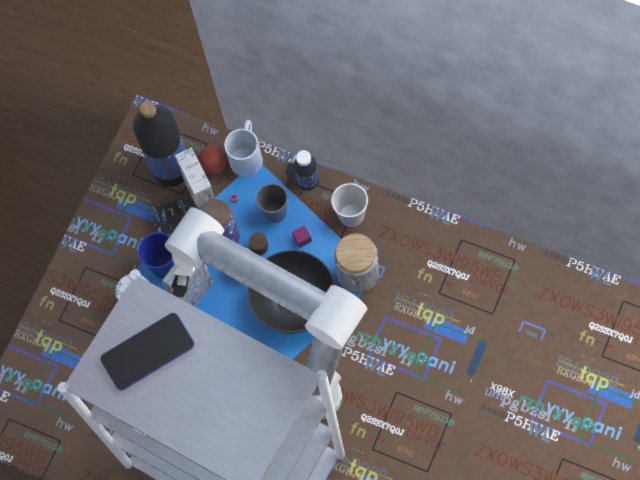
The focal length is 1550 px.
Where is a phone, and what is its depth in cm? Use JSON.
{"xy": [147, 351], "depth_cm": 260.7}
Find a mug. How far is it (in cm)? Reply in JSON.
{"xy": [243, 151], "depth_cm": 339.4}
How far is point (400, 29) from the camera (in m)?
3.29
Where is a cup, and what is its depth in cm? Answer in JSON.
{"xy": [156, 254], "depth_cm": 331.1}
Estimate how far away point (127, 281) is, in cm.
320.3
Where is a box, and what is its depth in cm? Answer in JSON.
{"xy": [194, 177], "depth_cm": 319.4}
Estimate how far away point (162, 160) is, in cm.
324.8
